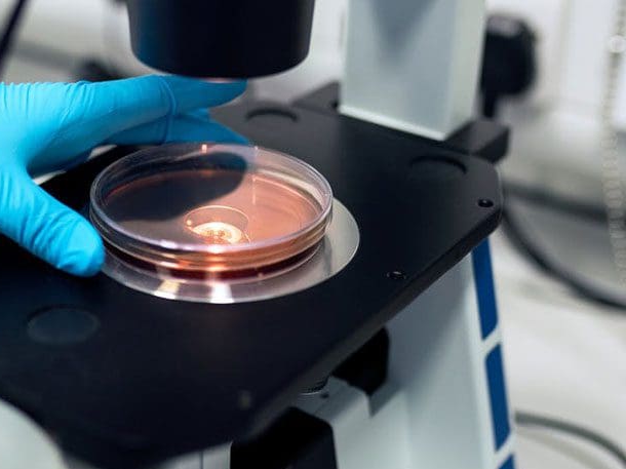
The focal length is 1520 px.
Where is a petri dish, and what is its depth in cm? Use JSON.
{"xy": [211, 211], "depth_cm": 62.5}
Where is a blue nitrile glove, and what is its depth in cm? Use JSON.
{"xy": [11, 148], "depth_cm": 61.6}
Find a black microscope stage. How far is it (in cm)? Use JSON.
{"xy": [198, 349], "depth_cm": 54.1}
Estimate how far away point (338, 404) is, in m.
0.641
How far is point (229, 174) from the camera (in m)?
0.649
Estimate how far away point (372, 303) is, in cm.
56.1
